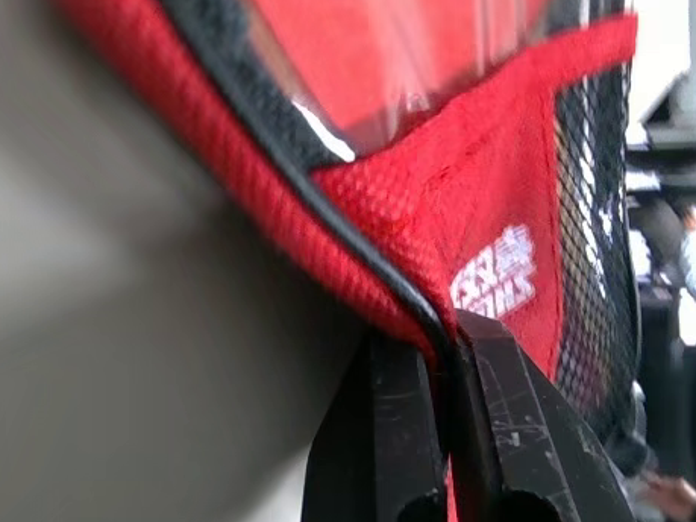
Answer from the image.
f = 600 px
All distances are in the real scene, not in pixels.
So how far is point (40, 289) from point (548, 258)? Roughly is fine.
about 117 mm
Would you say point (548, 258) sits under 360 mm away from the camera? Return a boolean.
true
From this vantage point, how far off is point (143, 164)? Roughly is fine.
about 78 mm
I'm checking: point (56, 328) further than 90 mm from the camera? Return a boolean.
false
